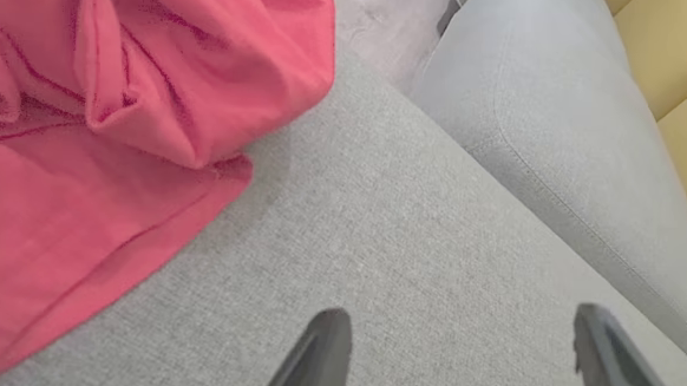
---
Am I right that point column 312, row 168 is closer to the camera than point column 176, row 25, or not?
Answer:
No.
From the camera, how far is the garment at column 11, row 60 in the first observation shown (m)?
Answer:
Roughly 0.191 metres.
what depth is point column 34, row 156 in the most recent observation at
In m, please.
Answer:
Roughly 0.190 metres.
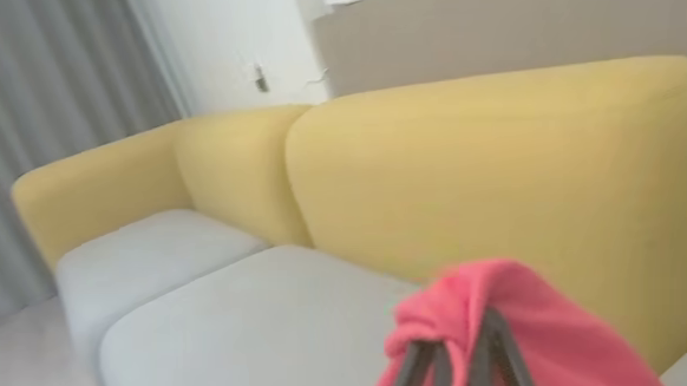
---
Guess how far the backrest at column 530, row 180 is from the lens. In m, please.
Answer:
Roughly 0.826 metres.
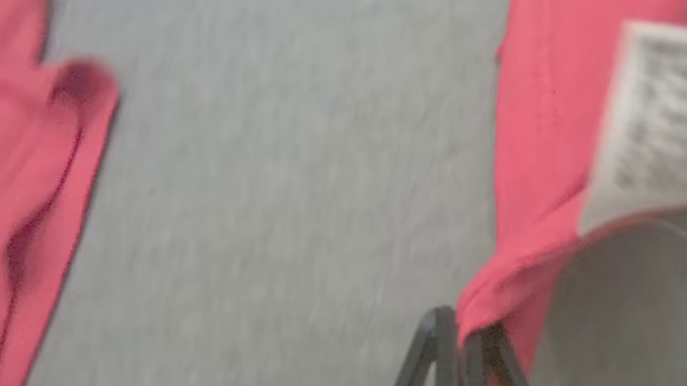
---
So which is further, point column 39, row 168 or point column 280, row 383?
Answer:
Point column 39, row 168.
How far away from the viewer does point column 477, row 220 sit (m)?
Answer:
Roughly 0.151 metres.
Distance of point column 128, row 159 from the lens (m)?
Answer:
Roughly 0.191 metres.
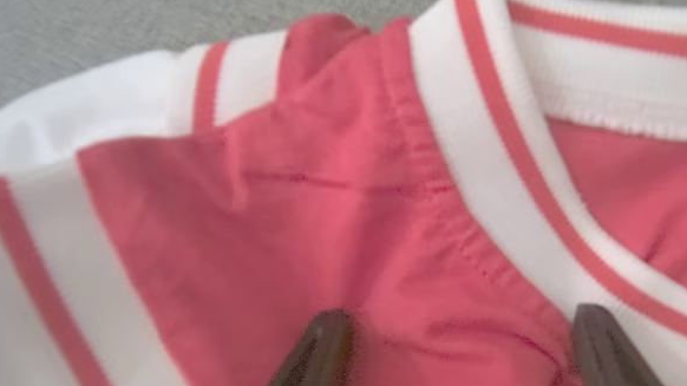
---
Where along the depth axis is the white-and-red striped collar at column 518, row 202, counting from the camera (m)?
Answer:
Roughly 0.099 metres.
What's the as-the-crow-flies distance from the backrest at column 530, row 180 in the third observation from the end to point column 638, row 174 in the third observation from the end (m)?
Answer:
Roughly 0.173 metres.
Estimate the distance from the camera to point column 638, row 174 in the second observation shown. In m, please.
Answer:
Roughly 0.681 metres.
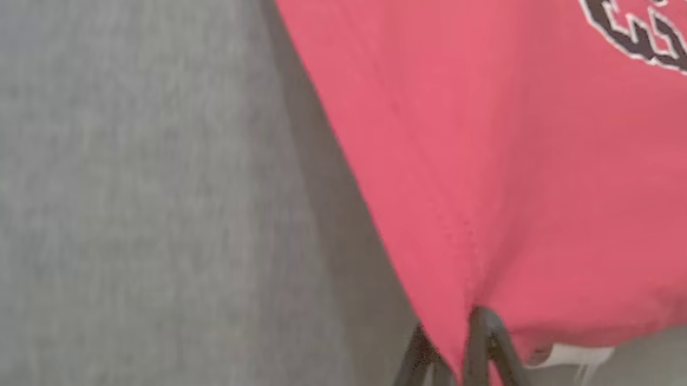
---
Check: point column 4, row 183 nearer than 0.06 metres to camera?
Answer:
No.
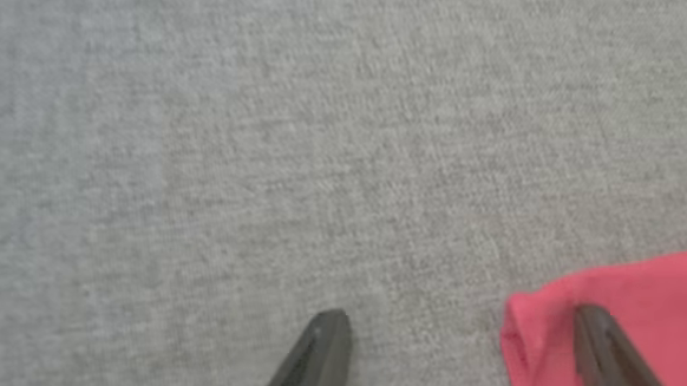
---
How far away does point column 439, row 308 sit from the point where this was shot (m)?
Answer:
Roughly 0.104 metres.
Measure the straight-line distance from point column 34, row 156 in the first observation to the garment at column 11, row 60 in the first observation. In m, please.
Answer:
Roughly 0.028 metres.
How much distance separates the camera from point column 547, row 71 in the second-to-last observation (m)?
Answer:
Roughly 0.208 metres.
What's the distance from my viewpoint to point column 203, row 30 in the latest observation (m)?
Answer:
Roughly 0.127 metres.
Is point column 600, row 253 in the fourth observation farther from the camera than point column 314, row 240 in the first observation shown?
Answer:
No.
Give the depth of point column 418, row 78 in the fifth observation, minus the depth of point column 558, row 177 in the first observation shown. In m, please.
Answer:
-0.490 metres.
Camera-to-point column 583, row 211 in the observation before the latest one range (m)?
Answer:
Roughly 0.183 metres.
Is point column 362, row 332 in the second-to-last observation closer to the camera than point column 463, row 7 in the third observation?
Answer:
Yes.
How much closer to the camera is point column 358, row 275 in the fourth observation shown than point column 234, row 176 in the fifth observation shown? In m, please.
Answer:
0.050 metres.
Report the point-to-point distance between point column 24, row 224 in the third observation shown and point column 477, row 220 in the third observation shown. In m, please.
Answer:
Roughly 0.122 metres.
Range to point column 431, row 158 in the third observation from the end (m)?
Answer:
Roughly 0.102 metres.
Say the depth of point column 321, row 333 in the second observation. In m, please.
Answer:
Roughly 1.016 metres.
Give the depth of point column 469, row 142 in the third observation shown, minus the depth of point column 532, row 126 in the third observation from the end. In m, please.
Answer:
0.069 metres.
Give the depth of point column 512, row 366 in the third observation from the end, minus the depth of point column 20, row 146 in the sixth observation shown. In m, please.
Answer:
-0.025 metres.
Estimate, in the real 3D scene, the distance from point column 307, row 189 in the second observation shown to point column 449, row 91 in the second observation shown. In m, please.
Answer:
Roughly 0.609 metres.
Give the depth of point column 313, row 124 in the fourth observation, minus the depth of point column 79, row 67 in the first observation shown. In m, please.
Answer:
-0.077 metres.
